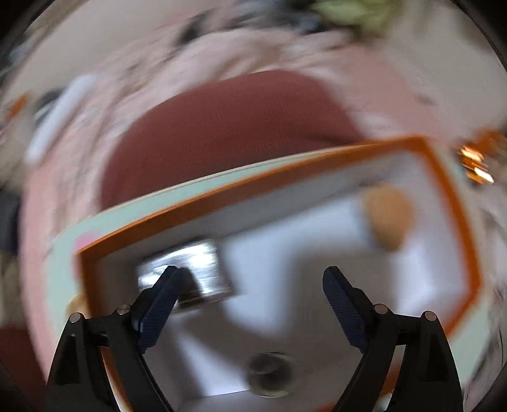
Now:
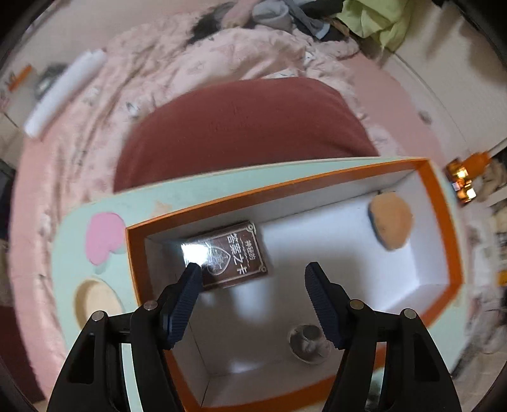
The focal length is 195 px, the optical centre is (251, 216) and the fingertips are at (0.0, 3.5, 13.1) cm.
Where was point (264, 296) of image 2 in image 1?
[231, 317]
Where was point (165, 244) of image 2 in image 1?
[120, 267]
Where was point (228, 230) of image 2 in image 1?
[186, 247]
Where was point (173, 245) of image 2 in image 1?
[128, 267]
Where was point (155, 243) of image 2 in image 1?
[109, 265]
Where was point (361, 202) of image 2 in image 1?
[349, 198]
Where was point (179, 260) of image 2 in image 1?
[134, 283]
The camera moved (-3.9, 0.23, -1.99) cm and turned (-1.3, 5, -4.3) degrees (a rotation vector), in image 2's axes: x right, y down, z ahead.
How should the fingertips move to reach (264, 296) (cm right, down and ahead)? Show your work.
In image 1: (231, 317)
Lens distortion: large, but it has little effect on this depth
Without the rotation = (231, 317) rotated by (1.3, -5, 4.3) degrees = (207, 310)
Shift in x = 207 − 264 = -57 px
Pixels from centre = 207 − 251 = -44 px
Depth = (focal length × move right − pixels from centre × move ahead) / shift = (195 × (-3.9) − (-44) × (-1.99)) / (-57) = (-760.5 − 87.56) / (-57) = -848.06 / (-57) = 14.9 cm
Right of the camera ≈ 1.1 cm
Down from the camera ≈ 6.5 cm
From the fingertips = (right, down, depth) − fingertips = (1.1, 6.5, 14.9) − (0.0, 3.5, 13.1) = (1.1, 3.0, 1.8) cm
Between the fingers? no
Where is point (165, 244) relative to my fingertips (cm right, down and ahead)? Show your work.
In image 1: (120, 267)
Lens distortion: too large to triangulate
Estimated depth ≈ 13.4 cm
Right of the camera ≈ -6.4 cm
Down from the camera ≈ 2.1 cm
From the fingertips = (right, down, depth) − fingertips = (-6.4, 2.1, 13.4) − (0.0, 3.5, 13.1) = (-6.4, -1.4, 0.3) cm
Between the fingers? no
